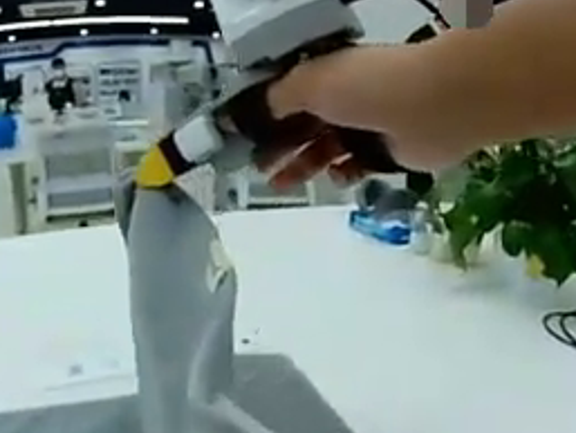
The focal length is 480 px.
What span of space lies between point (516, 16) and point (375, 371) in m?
0.419

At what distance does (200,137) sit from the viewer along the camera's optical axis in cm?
26.7

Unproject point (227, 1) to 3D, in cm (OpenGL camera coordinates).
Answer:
(-3.1, 12.4, -25.1)

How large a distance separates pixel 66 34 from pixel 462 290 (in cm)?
657.9

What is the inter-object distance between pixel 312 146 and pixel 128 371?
325mm

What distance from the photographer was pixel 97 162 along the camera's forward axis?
99.24 inches

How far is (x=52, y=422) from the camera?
1.189ft

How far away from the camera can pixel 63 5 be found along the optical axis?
17.965 feet

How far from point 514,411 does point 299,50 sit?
42.0 cm

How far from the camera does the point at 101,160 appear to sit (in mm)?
2535

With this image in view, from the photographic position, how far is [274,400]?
17.13 inches

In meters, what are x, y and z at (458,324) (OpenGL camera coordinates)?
(0.248, -0.146, -0.644)

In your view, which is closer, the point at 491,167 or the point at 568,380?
the point at 568,380

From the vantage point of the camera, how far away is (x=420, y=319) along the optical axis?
0.645 meters

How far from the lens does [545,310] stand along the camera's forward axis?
2.372ft

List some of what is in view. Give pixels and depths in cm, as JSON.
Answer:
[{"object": "white table", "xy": [482, 369], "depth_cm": 52.2}]

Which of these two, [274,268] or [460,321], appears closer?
[460,321]

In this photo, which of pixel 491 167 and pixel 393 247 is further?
pixel 393 247
